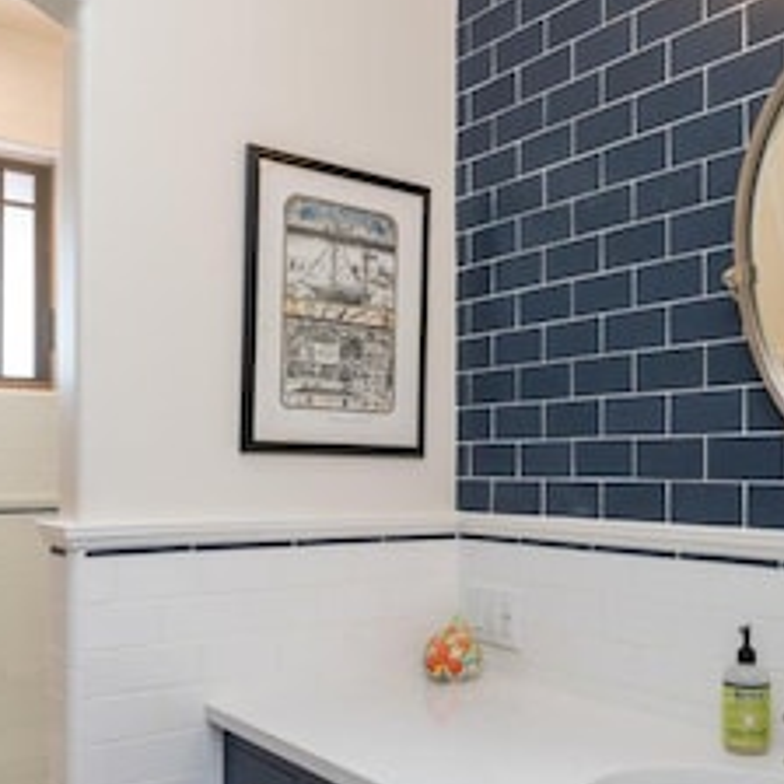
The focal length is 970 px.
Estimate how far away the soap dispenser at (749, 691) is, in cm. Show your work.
Endpoints: (747, 625), (746, 756)
Actual size ~ 19.8 cm
Size in the image = sqrt((747 - 746)**2 + (756 - 625)**2) = 131 px
Depth = focal length * actual size / size in the image = 970 * 19.8 / 131 = 146.6 cm
